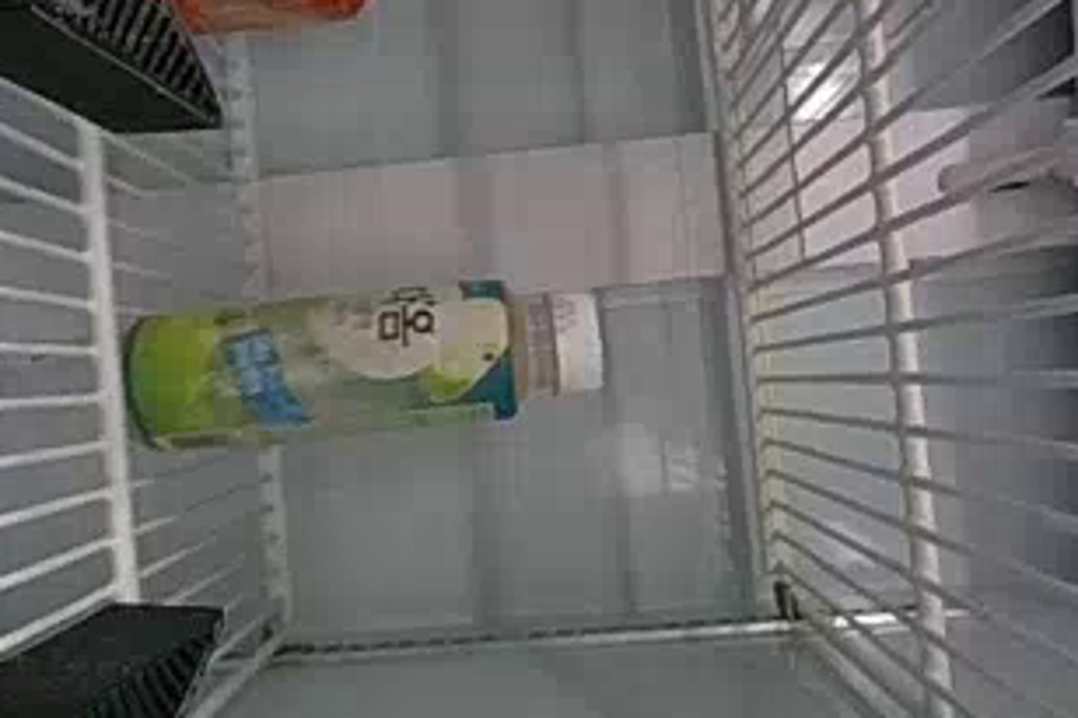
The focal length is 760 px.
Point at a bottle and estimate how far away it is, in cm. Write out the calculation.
Pixel: (414, 359)
Opposite edges: (127, 387), (600, 338)
Size in pixels = √((600 − 127)² + (387 − 338)²) = 476 px
Real size ≈ 17.6 cm
Distance from the camera = focal length × real size ÷ size in pixels = 760 × 17.6 ÷ 476 = 28.1 cm
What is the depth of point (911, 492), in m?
0.254
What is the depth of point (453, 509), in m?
0.457
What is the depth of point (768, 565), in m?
0.416
